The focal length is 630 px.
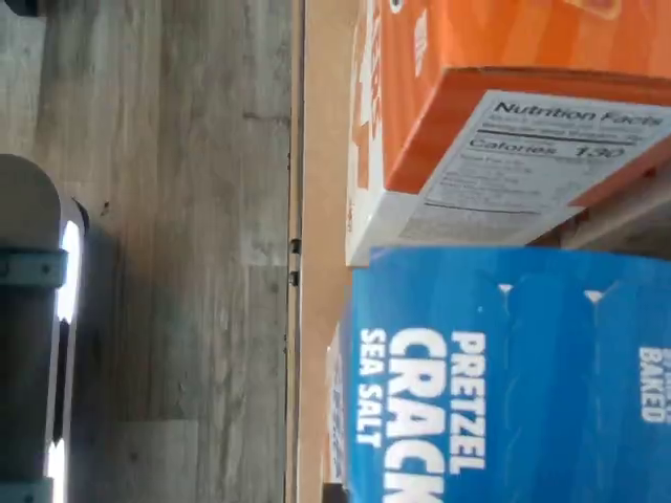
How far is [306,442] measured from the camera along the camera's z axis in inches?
12.43

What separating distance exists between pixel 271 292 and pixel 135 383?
25.4 centimetres

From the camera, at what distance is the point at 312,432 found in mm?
317

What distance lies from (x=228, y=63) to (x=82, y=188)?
33.4cm

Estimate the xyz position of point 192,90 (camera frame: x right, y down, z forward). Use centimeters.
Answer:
(-26.7, -30.3, 111.5)

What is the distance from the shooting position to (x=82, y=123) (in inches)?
42.53

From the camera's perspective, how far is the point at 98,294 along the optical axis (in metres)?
1.024

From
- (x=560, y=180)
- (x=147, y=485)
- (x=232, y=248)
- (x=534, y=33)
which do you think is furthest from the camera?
(x=232, y=248)

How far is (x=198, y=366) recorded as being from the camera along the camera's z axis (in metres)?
1.017

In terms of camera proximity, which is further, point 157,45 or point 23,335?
point 157,45

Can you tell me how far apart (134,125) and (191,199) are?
16.4 centimetres

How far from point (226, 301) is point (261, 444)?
23.7cm

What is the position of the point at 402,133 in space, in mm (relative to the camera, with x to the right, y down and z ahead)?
(16, -36, 176)

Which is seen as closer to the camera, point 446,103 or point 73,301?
point 446,103

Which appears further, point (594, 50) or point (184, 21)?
point (184, 21)

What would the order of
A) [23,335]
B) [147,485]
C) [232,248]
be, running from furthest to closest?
[232,248] → [147,485] → [23,335]

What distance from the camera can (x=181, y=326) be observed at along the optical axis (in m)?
1.028

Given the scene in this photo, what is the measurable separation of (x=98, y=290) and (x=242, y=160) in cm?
32.2

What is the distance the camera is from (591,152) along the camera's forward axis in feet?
0.553

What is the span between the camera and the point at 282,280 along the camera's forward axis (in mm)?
1061

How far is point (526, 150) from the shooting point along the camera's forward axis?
169 millimetres

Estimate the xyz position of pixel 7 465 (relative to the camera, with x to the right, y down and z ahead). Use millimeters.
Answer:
(-345, 208, 651)

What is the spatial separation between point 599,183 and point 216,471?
0.910 m
